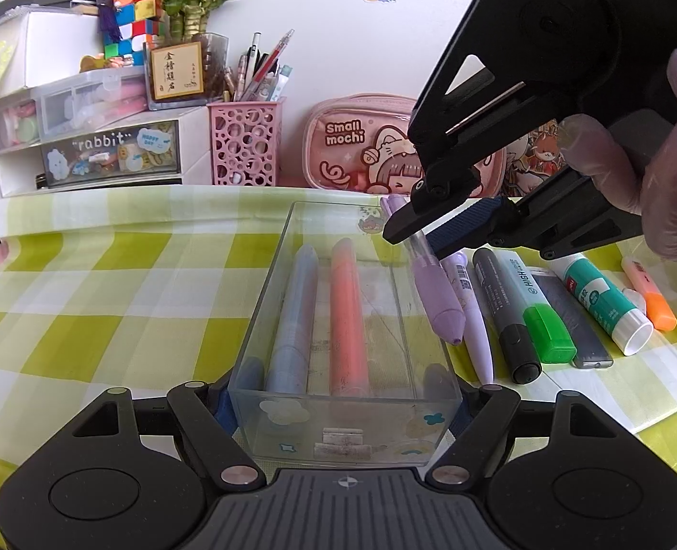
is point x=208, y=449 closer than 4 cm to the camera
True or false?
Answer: False.
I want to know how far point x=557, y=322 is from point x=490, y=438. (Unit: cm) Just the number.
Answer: 15.9
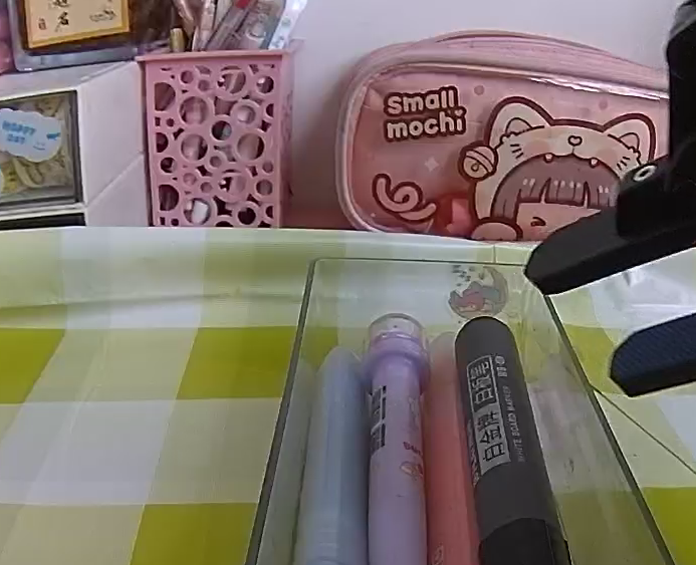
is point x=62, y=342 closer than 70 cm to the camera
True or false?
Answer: True.
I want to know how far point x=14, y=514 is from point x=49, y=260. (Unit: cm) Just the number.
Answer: 11.6
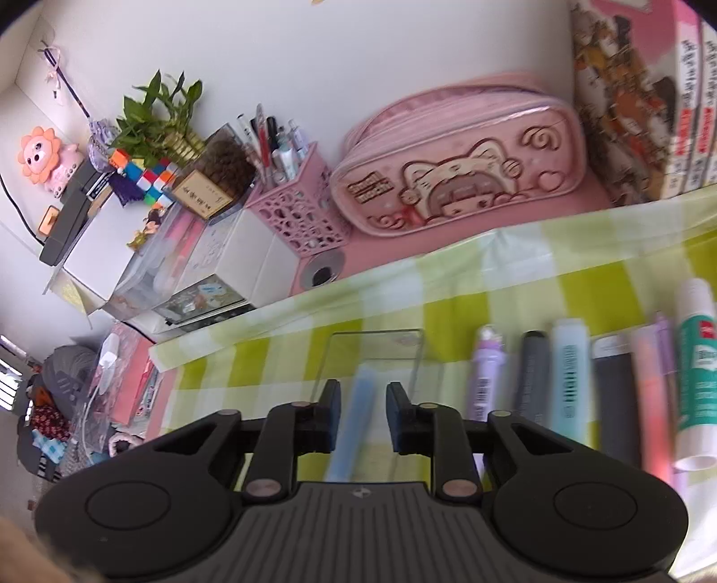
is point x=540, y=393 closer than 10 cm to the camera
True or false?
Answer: False.
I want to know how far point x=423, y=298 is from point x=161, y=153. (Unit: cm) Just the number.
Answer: 30.3
